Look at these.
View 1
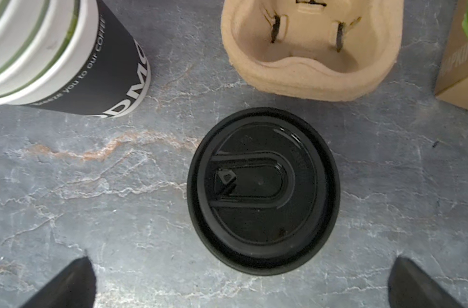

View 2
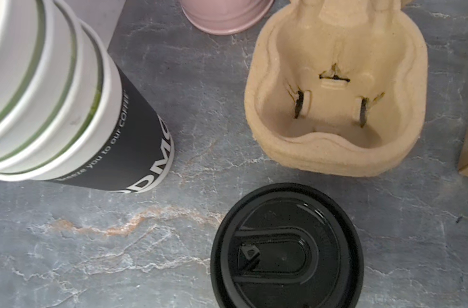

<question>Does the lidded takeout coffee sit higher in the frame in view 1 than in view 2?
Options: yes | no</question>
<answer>yes</answer>
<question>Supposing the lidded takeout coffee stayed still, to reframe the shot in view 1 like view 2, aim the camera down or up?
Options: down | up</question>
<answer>up</answer>
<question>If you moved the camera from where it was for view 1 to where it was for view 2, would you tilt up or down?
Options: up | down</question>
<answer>up</answer>
